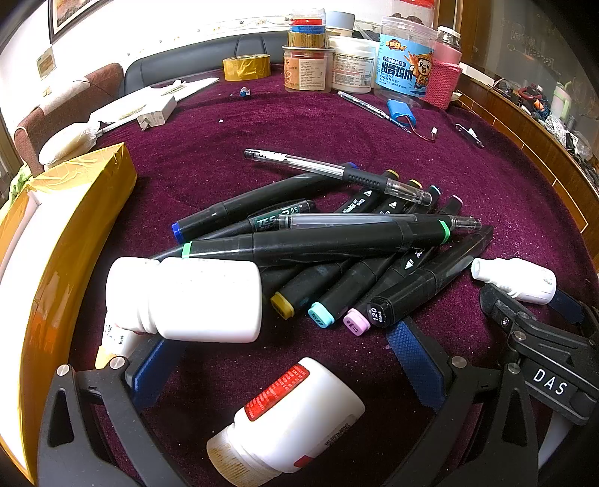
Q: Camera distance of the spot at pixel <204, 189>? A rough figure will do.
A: 175mm.
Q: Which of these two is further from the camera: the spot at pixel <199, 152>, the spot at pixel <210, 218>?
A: The spot at pixel <199, 152>.
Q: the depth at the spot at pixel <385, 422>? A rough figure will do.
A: 80mm.
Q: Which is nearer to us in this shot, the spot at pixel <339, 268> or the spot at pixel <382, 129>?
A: The spot at pixel <339, 268>.
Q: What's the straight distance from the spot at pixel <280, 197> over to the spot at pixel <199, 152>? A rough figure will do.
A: 121mm.
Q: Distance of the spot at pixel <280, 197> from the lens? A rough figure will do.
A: 153mm.
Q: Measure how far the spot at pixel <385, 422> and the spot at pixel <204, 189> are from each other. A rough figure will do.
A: 198mm.
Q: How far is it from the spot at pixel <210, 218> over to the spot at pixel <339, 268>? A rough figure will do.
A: 82mm.
